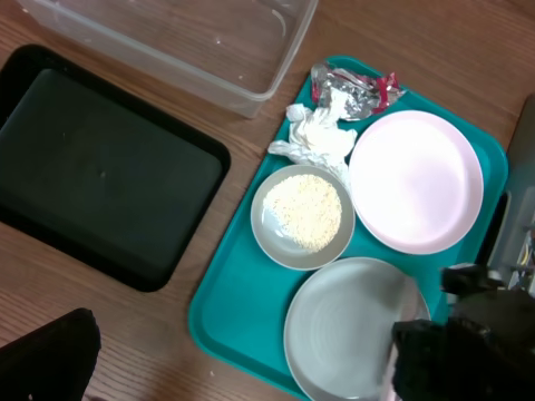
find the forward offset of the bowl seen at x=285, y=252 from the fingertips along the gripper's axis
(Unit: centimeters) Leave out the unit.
29.4
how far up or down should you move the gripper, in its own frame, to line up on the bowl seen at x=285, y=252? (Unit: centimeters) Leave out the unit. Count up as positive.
-17.4
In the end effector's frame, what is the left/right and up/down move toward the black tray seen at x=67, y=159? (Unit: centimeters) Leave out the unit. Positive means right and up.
-24.0, -7.1
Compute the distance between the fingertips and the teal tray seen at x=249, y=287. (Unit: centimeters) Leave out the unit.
35.3
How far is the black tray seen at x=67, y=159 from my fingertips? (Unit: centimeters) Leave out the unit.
41.6
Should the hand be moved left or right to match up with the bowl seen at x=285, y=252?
right
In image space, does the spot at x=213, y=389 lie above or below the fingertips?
below
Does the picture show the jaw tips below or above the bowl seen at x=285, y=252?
below
